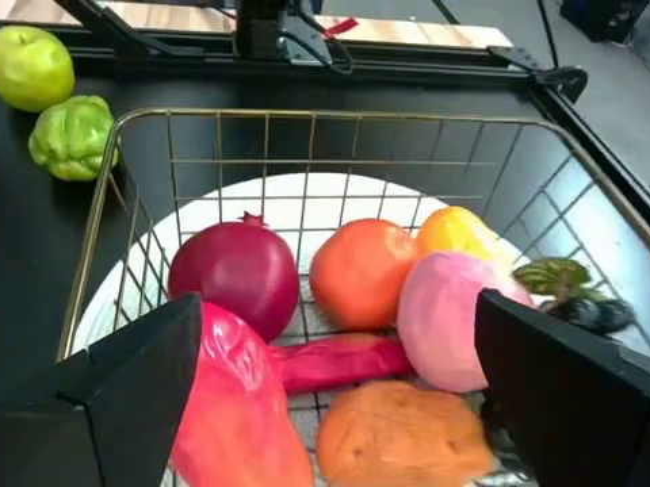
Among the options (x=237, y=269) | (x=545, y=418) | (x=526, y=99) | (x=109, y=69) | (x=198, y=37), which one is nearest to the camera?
(x=545, y=418)

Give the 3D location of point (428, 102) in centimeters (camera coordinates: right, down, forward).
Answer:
(12.4, -17.0, 53.4)

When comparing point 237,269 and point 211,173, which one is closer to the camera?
point 237,269

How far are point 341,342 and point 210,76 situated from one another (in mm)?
365

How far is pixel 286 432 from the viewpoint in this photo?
0.214m

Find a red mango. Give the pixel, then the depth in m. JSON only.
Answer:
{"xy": [239, 403], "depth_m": 0.198}

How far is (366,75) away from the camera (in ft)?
1.769

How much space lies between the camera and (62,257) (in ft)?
1.034

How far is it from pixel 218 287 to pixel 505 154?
373 millimetres

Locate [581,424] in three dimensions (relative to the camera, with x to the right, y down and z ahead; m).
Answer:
(0.042, 0.029, 0.073)

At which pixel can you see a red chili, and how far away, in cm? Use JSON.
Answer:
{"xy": [336, 361], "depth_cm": 26.5}

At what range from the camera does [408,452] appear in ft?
0.716

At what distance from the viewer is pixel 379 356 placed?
270 mm

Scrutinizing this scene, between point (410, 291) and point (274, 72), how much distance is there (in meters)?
0.370

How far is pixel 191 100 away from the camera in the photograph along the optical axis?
0.461 meters

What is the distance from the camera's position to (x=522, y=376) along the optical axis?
3.46 inches

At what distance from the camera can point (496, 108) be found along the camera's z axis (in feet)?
1.795

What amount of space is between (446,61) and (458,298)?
472mm

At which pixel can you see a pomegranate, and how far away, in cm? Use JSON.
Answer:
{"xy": [233, 273], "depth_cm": 24.6}

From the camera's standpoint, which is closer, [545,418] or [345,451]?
[545,418]
